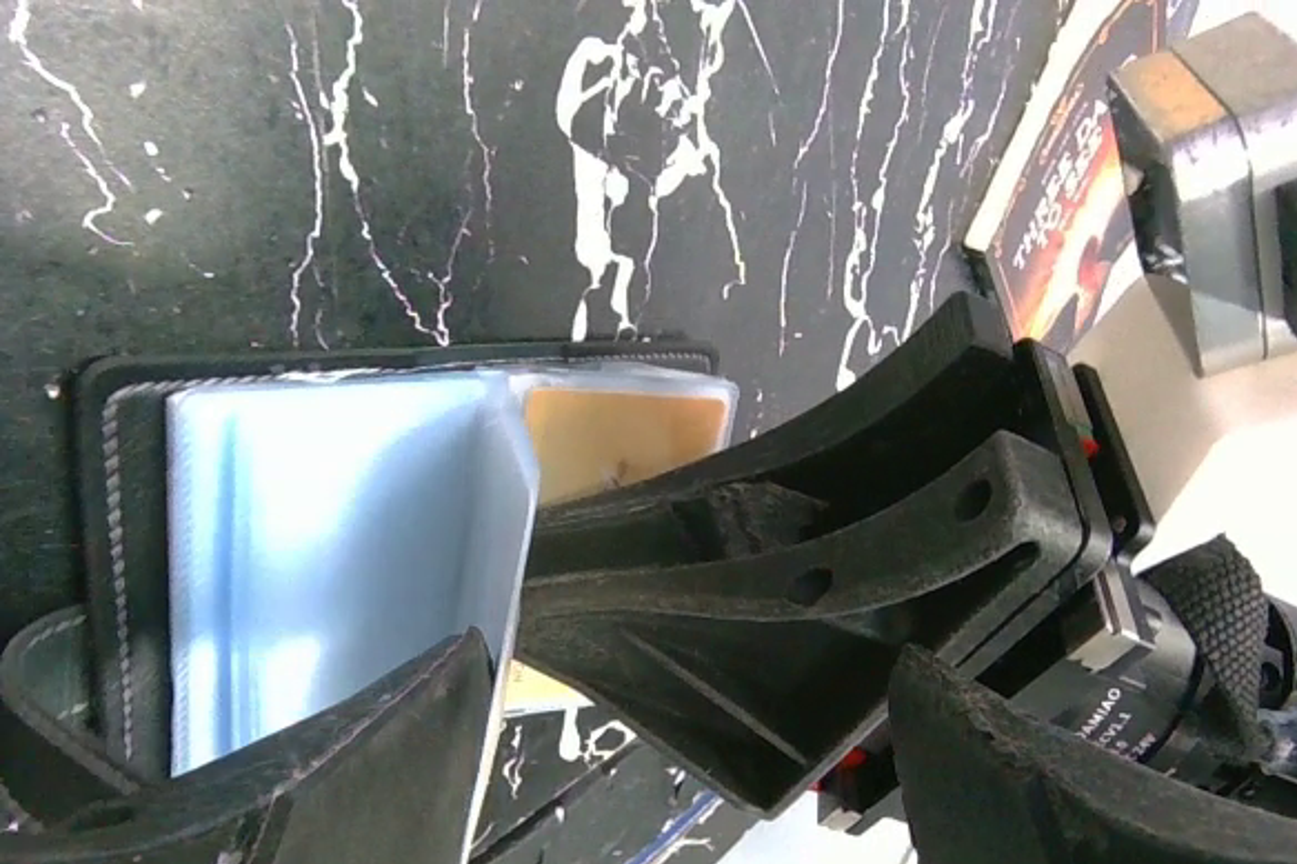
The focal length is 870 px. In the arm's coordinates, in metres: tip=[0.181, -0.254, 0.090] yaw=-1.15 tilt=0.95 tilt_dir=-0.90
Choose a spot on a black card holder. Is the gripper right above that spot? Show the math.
Black card holder: pixel (121, 394)
Going straight down, the gripper lands at: (446, 520)
Offset right in the image ≈ -0.041 m
Offset up in the image ≈ 0.043 m
Image right, in the arm's axes = (cos(yaw), sin(yaw)) = (cos(-1.15), sin(-1.15)) = (0.408, -0.913)
Image up, in the arm's axes = (-sin(yaw), cos(yaw)) = (0.913, 0.408)
Move = offset right × image right + offset up × image up = -0.041 × (0.408, -0.913) + 0.043 × (0.913, 0.408) = (0.023, 0.055) m
Target = tip + move = (0.181, -0.254) + (0.023, 0.055) = (0.204, -0.199) m
Distance to move = √(0.023² + 0.055²) = 0.060 m
Lined up (within 0.02 m)? 0.060 ≥ 0.02, so no
